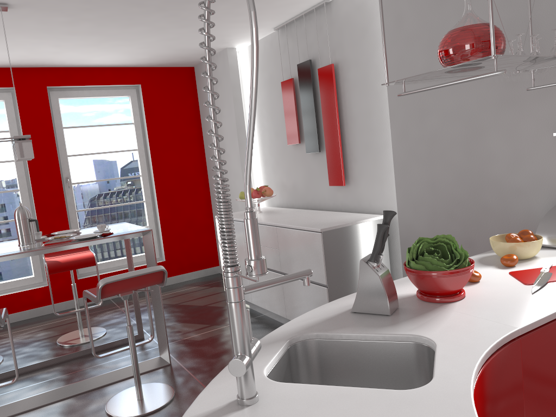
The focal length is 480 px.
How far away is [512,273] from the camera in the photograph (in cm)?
179

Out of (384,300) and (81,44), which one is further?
(81,44)

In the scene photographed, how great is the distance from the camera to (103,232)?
3.47 meters

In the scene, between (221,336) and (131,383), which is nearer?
(131,383)

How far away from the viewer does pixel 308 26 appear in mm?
4198

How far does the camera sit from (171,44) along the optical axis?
15.4 ft

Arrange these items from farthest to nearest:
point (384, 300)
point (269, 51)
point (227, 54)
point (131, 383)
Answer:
point (227, 54), point (269, 51), point (131, 383), point (384, 300)

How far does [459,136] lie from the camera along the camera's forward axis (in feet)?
9.18

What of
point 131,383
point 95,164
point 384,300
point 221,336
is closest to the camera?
point 384,300

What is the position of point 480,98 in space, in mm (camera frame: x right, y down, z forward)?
(1111, -607, 2645)

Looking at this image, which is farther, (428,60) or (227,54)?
(227,54)

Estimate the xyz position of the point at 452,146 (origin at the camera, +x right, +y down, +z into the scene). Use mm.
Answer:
(1032, -368, 2847)

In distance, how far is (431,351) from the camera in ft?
4.25

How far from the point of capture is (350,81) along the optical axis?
384 centimetres

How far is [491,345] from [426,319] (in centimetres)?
24

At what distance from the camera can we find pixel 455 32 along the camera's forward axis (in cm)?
155

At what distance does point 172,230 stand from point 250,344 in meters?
4.91

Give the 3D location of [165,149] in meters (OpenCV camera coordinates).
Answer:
(-1.35, -0.71, 5.78)

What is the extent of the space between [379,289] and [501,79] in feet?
3.60

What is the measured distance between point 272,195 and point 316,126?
0.86 metres

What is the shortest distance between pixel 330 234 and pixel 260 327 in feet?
3.91

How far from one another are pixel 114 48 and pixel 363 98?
8.16 feet

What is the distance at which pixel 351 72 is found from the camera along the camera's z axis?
12.5ft
